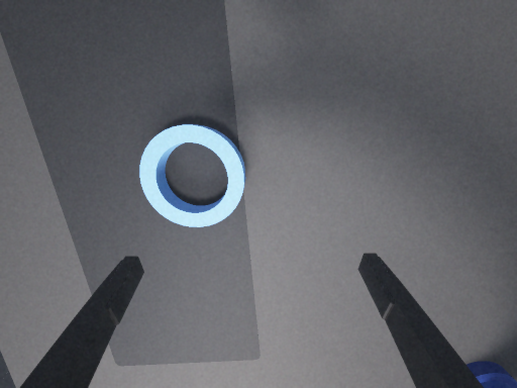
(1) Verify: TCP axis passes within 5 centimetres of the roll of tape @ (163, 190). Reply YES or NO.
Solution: NO
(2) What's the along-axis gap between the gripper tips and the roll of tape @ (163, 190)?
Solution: 5.9 inches
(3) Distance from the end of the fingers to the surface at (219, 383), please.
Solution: 14.9 inches
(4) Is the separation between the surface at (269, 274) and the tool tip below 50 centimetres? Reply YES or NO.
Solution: YES
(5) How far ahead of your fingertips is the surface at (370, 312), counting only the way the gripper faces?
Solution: 4.3 inches
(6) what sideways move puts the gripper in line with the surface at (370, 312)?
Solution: right: 6.3 inches
